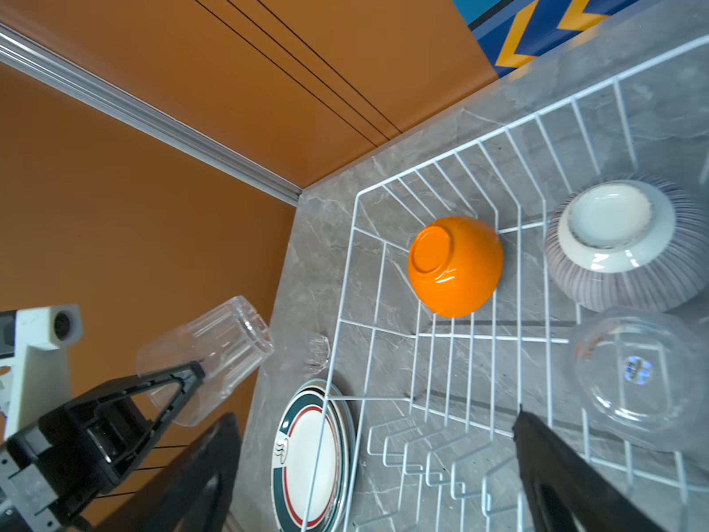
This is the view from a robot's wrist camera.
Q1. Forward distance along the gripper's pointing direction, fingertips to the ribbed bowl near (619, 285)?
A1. 4.8 inches

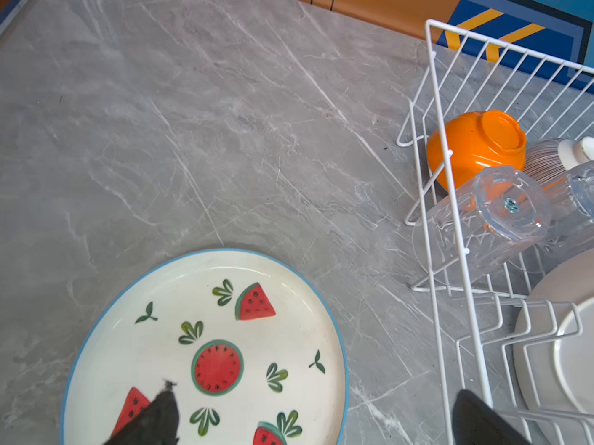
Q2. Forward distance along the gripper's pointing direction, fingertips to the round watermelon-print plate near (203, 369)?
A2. 4.0 inches

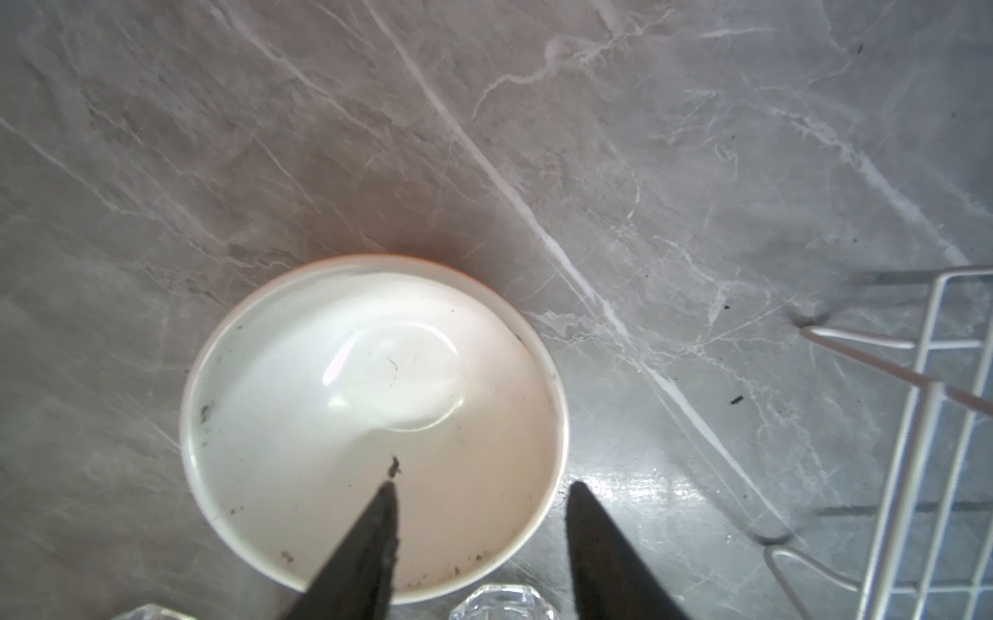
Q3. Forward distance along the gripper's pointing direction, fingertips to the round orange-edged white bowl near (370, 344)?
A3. 2.4 inches

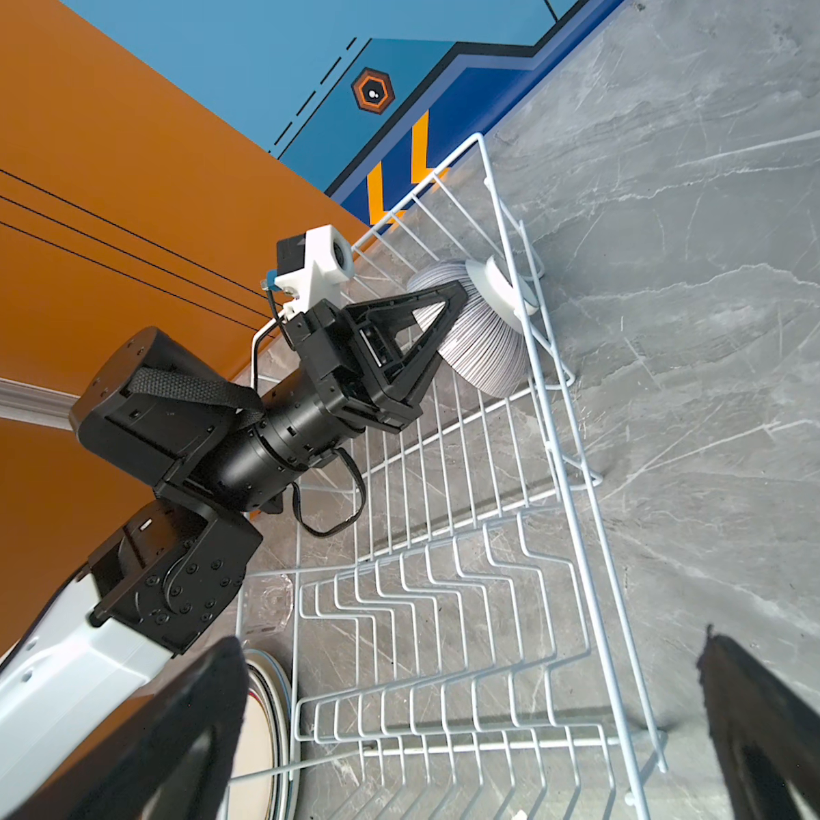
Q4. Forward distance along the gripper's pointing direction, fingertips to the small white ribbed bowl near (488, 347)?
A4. 9.8 inches

